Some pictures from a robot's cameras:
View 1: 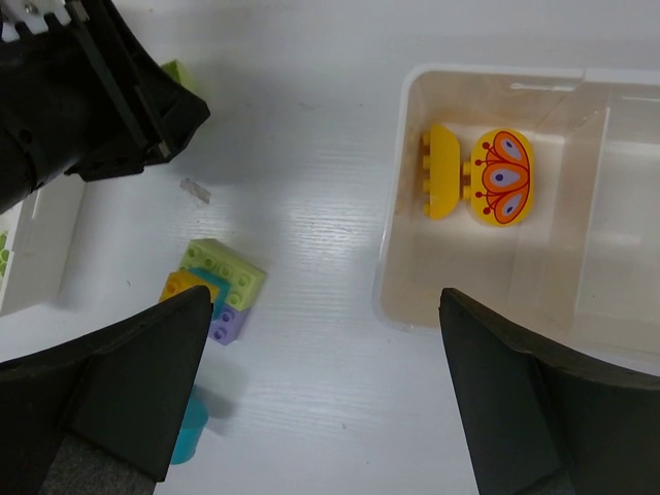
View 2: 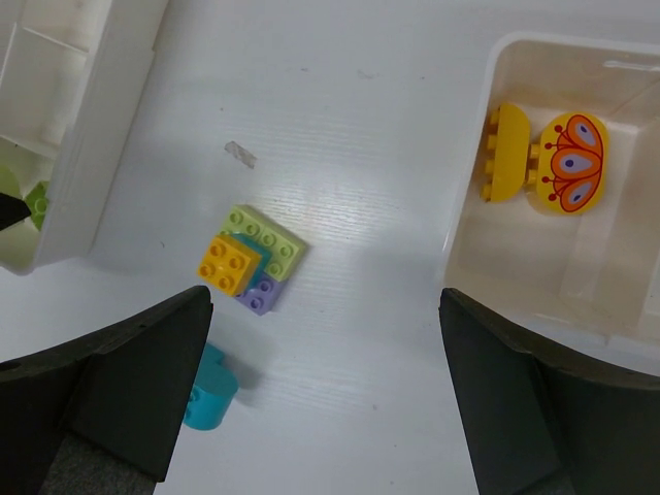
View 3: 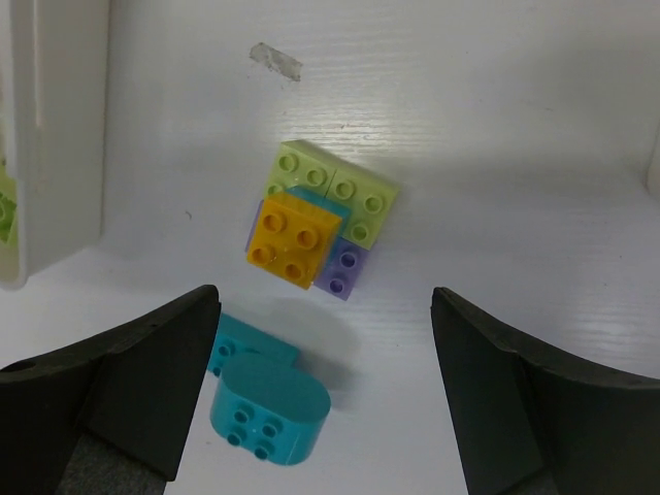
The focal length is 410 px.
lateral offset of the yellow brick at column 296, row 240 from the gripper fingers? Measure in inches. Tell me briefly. Approximately 0.5 inches left.
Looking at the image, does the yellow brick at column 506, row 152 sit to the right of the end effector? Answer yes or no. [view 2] yes
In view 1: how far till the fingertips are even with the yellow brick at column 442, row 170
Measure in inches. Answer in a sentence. The yellow brick at column 442, row 170 is 5.0 inches ahead.
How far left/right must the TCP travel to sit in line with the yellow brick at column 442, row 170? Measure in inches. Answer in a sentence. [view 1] I'd say 2.9 inches right.
